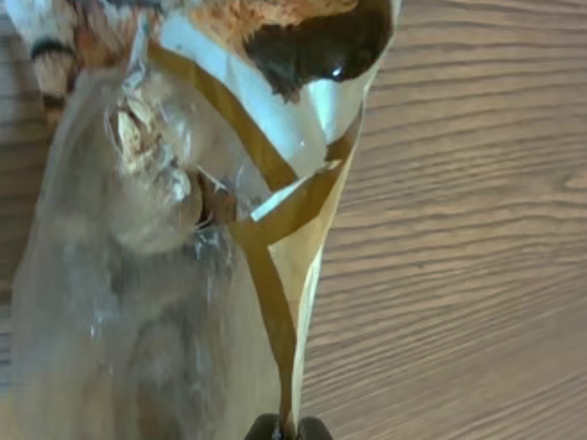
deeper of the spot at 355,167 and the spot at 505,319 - The spot at 505,319.
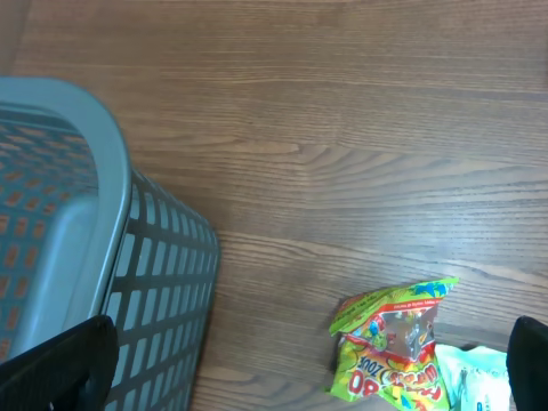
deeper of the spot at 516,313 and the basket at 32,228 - The basket at 32,228.
